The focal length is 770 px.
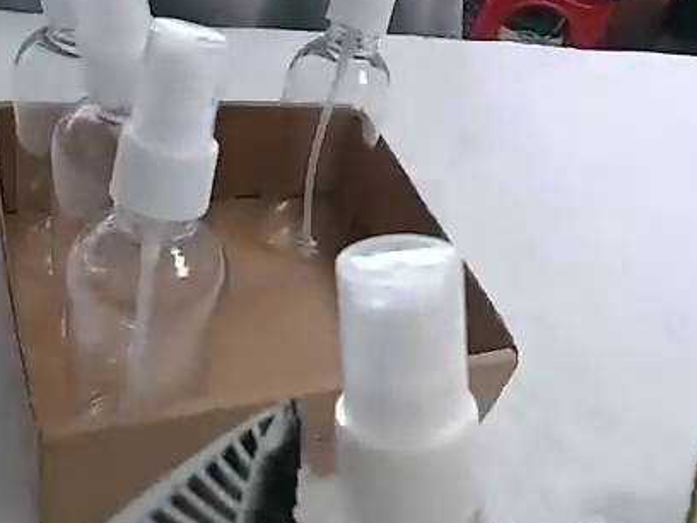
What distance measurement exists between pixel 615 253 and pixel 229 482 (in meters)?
0.357

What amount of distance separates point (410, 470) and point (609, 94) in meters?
0.522

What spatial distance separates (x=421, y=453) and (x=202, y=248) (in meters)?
0.113

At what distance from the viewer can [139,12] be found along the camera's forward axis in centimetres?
21.0

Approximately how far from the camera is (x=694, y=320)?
39.3 centimetres

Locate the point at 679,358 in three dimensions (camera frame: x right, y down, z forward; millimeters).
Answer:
(159, 46, 367)

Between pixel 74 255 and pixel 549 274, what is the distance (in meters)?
0.255

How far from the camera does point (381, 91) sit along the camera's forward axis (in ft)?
1.052

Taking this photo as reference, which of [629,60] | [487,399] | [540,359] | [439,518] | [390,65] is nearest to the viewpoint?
[439,518]

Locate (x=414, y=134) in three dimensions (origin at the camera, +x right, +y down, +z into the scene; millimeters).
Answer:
(39, -76, 460)

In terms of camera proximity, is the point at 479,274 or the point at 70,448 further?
the point at 479,274

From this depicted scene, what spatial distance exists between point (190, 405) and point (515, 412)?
0.152m

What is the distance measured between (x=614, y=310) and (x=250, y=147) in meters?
0.196

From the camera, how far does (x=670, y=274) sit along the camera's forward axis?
41.7 cm

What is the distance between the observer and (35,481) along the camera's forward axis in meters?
0.248

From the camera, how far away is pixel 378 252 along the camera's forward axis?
0.362 feet

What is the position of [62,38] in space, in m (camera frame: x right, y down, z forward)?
(-0.091, -0.071, 0.248)

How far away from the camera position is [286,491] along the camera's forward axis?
111 millimetres

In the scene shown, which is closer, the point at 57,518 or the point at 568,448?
the point at 57,518

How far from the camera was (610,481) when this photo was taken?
0.996ft

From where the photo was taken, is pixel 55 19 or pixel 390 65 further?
pixel 390 65

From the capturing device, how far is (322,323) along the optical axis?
1.073ft

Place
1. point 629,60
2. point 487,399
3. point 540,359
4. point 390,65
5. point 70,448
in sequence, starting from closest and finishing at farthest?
point 70,448, point 487,399, point 540,359, point 390,65, point 629,60
